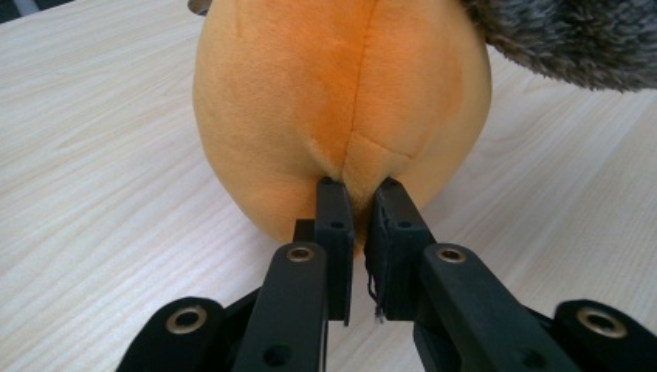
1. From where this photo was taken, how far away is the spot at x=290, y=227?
~107 mm
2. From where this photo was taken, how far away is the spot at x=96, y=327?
~153 mm
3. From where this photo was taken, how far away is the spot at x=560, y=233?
~189 mm
